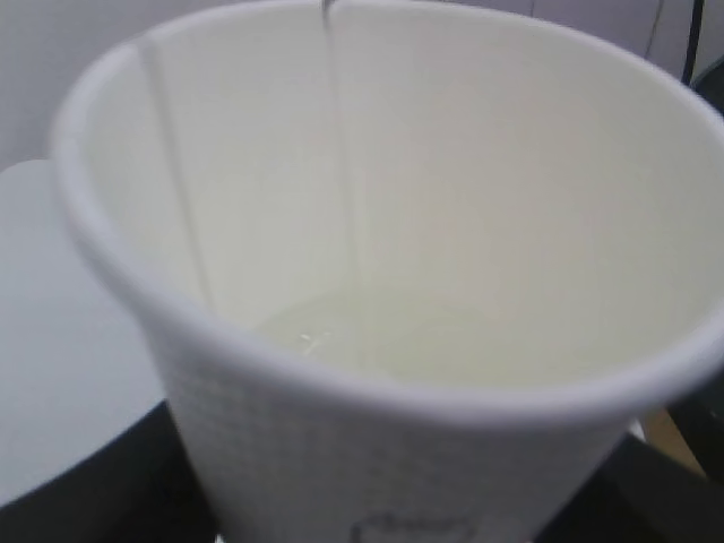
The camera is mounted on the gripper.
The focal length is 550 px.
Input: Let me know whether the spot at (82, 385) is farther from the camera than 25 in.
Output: No
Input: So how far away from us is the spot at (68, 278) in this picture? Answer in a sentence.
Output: The depth is 17.1 in.
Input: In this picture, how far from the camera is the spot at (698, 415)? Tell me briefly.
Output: Depth: 12.6 in.
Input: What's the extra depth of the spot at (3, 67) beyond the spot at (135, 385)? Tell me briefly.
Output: Roughly 5.8 in farther from the camera.
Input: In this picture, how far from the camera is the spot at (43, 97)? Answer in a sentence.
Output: The camera is 20.8 in from the spot at (43, 97).
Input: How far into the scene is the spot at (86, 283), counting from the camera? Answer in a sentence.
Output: It's 17.0 in away.
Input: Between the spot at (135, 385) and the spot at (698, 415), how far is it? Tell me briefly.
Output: approx 13.3 in
